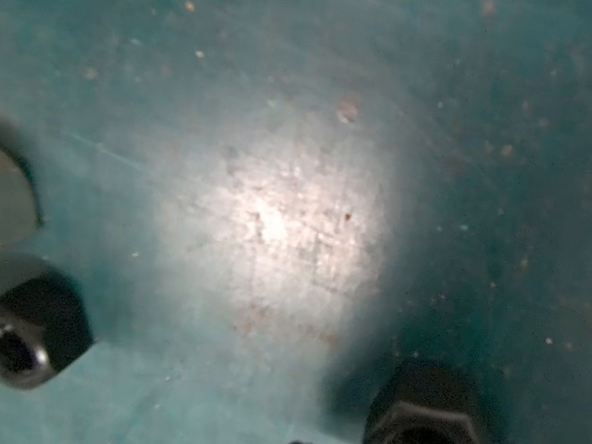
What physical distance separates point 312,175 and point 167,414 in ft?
0.245

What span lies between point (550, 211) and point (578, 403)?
0.040 m

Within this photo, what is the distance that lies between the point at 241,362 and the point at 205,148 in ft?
0.155

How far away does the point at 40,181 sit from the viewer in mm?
109

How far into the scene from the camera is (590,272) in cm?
7.0

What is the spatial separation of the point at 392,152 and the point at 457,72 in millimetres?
17

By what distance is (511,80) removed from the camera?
6.5 centimetres

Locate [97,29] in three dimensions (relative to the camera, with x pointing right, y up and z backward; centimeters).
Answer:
(-3.5, 3.3, -9.1)

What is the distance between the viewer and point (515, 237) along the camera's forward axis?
73 mm

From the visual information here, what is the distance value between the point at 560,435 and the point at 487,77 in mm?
71

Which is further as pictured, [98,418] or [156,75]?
[98,418]

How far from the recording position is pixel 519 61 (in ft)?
0.210

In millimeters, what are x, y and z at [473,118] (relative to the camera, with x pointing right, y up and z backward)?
(31, 17, -70)

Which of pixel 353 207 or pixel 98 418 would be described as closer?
pixel 353 207

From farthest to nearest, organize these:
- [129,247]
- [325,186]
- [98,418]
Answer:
1. [98,418]
2. [129,247]
3. [325,186]

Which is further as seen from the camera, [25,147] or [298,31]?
[25,147]

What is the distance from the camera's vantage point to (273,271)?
0.095m

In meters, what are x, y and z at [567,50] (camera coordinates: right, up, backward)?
(0.043, 0.026, -0.061)

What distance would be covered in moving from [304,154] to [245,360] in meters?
0.049

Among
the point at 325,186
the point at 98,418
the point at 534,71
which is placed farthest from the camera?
the point at 98,418

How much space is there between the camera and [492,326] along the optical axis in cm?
8.0

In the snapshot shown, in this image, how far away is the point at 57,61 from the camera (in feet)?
0.318

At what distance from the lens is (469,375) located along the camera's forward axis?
0.085 m
